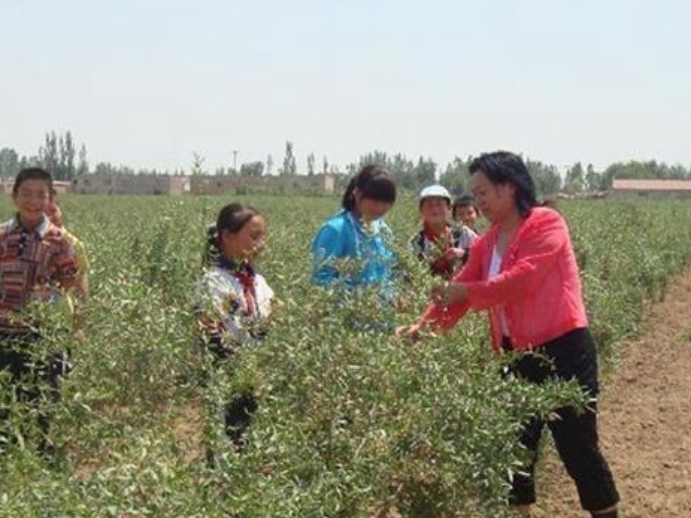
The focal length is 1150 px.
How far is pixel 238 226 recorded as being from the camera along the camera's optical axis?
16.9 ft

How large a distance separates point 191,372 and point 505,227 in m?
1.74

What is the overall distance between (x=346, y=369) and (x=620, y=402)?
21.2 feet

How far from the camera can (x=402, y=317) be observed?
438 centimetres

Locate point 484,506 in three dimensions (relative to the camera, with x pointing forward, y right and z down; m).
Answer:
(3.86, 0.47, 0.83)

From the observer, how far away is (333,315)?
3.95 metres

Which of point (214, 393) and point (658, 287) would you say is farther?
point (658, 287)

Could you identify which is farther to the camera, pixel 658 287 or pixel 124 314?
pixel 658 287

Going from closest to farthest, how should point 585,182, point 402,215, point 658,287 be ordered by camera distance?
point 402,215 → point 658,287 → point 585,182

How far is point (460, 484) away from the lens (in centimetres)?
388

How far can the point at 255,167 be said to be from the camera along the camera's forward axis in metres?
58.4

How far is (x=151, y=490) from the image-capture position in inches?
115

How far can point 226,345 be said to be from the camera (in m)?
4.24

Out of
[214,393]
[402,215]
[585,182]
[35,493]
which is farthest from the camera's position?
[585,182]

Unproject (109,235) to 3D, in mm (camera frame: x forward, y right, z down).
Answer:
(14264, -2921, -295)

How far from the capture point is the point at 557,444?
4.97m

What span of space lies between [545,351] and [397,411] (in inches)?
49.9

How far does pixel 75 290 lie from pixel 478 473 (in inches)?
106

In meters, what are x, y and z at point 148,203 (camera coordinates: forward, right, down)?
(37.69, -6.44, -1.80)

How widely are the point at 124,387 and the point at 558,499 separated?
3477mm

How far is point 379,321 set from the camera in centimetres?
414

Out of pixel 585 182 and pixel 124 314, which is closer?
pixel 124 314

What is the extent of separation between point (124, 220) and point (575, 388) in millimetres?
19450
